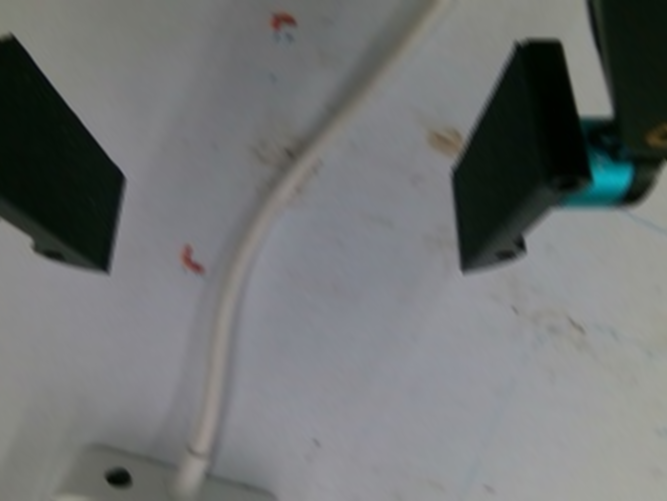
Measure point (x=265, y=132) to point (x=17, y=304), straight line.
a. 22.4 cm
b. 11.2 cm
b

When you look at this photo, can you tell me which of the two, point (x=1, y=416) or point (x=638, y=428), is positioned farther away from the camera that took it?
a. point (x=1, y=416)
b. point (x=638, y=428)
b

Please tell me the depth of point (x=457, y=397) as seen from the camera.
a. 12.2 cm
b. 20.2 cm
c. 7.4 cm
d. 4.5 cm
b

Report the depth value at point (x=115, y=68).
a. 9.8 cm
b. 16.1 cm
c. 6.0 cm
b

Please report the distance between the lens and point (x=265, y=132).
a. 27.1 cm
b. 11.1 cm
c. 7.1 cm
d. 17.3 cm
d

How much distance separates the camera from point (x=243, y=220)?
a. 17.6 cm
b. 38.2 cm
a

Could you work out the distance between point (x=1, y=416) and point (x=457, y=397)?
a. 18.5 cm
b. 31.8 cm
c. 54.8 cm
a

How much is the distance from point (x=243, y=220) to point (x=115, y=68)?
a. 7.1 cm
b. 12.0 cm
a

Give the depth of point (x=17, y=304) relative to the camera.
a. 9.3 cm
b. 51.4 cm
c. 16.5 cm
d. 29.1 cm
c

